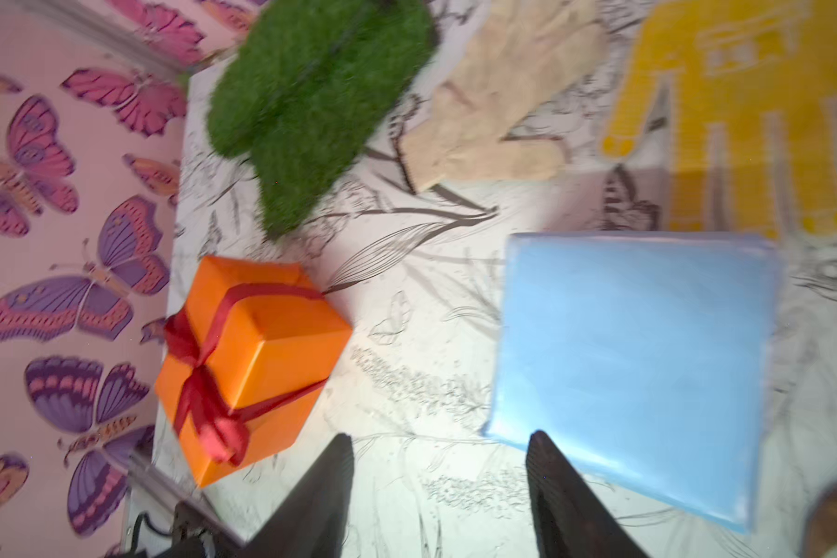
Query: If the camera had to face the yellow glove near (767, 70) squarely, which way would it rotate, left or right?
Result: right
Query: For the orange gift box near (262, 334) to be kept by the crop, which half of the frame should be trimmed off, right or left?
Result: right
